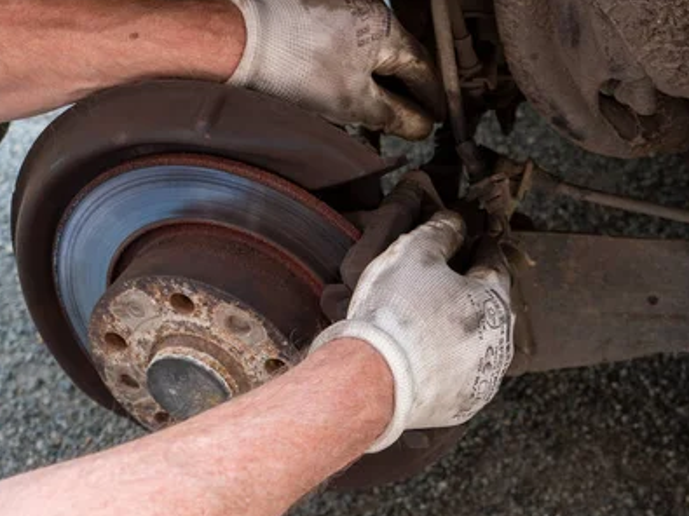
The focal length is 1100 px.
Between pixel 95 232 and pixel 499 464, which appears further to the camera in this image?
pixel 499 464

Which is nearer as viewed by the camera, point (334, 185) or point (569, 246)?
point (334, 185)

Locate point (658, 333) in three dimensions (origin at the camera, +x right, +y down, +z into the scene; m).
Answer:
(0.36, 0.09, 1.24)

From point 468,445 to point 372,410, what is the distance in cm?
59

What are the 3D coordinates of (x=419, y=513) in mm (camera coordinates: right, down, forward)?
(94, 321, 1381)

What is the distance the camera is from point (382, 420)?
885 mm

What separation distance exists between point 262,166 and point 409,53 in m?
0.19

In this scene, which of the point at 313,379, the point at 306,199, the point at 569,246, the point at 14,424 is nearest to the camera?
the point at 313,379

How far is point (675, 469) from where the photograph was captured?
1348 mm

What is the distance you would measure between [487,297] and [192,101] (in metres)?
0.32

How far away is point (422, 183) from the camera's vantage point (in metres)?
1.09

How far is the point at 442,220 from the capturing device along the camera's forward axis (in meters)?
1.05

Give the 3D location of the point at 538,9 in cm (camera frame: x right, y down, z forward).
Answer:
(18, -23, 102)

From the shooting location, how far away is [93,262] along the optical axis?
115 centimetres

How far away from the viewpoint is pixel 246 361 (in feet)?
3.41

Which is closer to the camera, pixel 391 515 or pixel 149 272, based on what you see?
pixel 149 272

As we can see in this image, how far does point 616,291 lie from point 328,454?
535 millimetres

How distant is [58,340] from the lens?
127 centimetres

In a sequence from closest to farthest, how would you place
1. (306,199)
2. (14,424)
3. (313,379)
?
1. (313,379)
2. (306,199)
3. (14,424)

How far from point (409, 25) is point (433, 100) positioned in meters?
0.13

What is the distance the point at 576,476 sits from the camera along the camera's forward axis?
4.50 feet

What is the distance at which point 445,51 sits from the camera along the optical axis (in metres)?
1.10

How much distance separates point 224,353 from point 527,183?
0.38m
